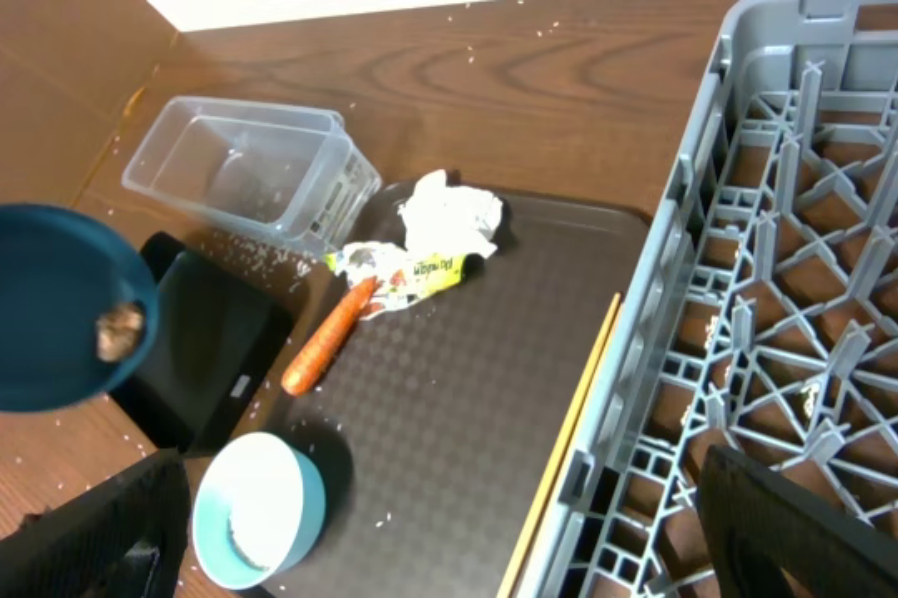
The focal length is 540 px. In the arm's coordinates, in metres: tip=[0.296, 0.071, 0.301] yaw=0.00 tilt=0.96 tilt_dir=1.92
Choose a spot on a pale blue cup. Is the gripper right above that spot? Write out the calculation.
Pale blue cup: at (258, 465)
Where the gripper would land: (659, 539)
Gap right in the image ≈ -0.325 m
Gap up in the image ≈ 0.062 m
Image right, in the arm's axes = (cos(yaw), sin(yaw)) = (cos(0.00), sin(0.00)) = (1.000, 0.000)
Image up, in the arm's axes = (-sin(yaw), cos(yaw)) = (0.000, 1.000)
Move = gap right × image right + gap up × image up = -0.325 × (1.000, 0.000) + 0.062 × (0.000, 1.000) = (-0.325, 0.062) m
Target = tip + move = (0.296, 0.071) + (-0.325, 0.062) = (-0.029, 0.133) m
Length of the move = √((-0.325)² + 0.062²) = 0.331 m
Lined up (within 0.02 m)? 0.331 ≥ 0.02, so no
